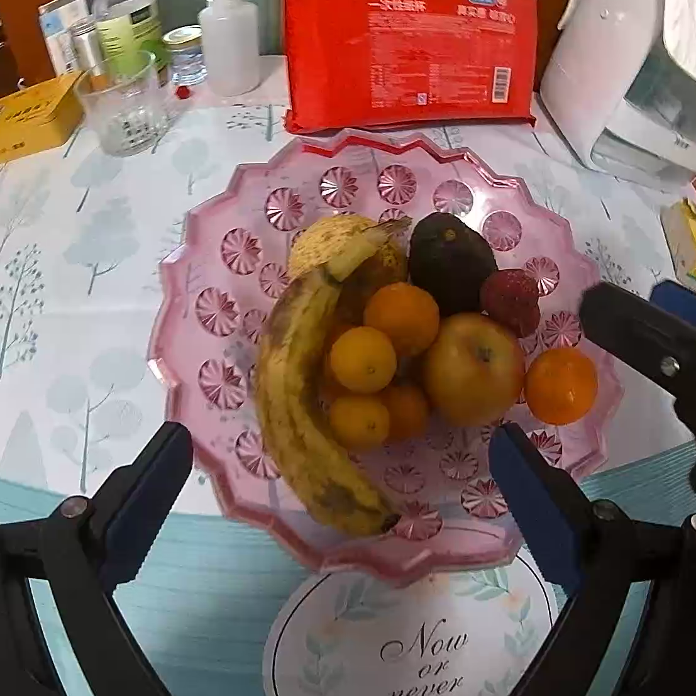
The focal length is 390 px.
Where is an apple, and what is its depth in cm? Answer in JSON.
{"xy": [472, 367], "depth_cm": 19.3}
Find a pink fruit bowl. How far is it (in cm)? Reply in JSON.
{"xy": [224, 279], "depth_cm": 22.0}
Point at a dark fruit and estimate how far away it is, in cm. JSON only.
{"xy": [451, 259], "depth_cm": 20.4}
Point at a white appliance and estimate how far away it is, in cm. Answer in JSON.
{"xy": [637, 117], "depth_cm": 27.1}
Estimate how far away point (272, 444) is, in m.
0.171
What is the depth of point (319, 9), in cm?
23.6
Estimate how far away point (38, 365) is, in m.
0.228
